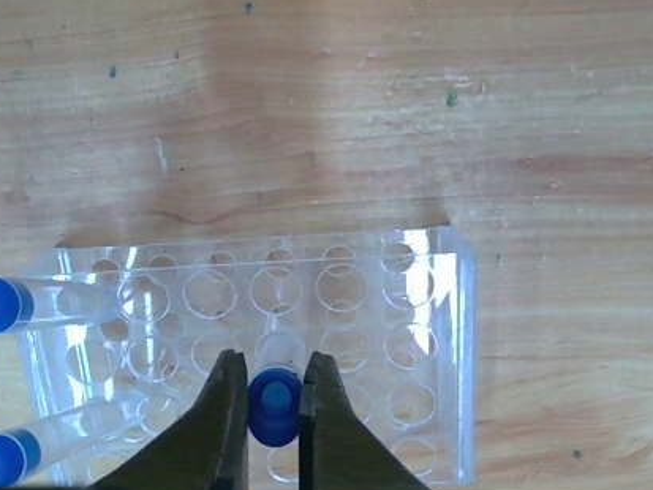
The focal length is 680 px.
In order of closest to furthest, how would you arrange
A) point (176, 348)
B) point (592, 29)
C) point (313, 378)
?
1. point (313, 378)
2. point (592, 29)
3. point (176, 348)

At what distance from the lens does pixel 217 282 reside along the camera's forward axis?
225mm

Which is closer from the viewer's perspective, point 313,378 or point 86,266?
point 313,378

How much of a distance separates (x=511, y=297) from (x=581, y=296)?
0.023m

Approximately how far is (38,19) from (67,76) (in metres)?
0.018

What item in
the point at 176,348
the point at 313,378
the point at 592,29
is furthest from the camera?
the point at 176,348

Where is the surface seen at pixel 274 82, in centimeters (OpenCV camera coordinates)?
(-1.6, -4.9, 21.0)

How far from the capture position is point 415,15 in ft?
0.673

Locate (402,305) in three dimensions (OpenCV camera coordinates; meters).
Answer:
(0.025, 0.021, 0.228)

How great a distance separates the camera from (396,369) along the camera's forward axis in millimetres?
235

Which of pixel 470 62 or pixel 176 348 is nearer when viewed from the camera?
pixel 470 62

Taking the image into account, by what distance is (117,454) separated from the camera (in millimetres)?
236

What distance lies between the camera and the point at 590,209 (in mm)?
221

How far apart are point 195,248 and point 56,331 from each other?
2.20 inches

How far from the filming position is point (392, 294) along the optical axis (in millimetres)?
227

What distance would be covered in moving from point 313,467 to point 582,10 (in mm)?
174

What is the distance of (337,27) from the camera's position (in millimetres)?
206

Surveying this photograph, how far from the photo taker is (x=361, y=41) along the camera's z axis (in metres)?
0.207

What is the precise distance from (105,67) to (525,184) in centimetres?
13.6

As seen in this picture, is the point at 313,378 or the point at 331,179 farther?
the point at 331,179

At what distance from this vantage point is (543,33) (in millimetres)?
207

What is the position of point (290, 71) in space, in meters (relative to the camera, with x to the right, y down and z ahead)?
(-0.011, -0.052, 0.209)

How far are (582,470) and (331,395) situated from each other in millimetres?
173
